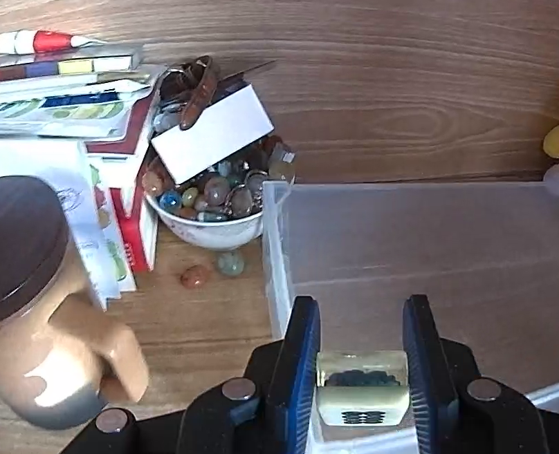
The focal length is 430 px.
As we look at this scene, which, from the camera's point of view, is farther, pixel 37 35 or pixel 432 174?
pixel 432 174

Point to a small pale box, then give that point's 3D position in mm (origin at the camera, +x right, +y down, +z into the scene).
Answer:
[362,402], at (20, 45, 102)

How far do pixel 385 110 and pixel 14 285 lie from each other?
30.9cm

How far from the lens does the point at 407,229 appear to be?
282mm

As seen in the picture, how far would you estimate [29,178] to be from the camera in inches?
7.28

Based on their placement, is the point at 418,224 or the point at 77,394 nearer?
the point at 77,394

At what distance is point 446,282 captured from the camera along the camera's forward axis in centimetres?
29.4

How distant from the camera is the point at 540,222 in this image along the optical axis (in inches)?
11.72

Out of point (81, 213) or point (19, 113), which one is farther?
point (81, 213)

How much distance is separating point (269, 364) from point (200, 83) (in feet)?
0.639

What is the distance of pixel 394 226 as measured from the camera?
278mm

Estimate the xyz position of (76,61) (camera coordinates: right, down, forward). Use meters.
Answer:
(-0.134, -0.100, 0.235)

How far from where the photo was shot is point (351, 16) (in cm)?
29.1

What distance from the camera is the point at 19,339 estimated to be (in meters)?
0.150

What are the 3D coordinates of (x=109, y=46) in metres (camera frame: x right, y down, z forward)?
(-0.125, -0.123, 0.266)

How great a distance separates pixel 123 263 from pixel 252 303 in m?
0.091

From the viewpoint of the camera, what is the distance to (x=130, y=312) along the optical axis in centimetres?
27.3

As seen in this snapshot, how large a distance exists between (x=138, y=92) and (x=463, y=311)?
0.251 meters
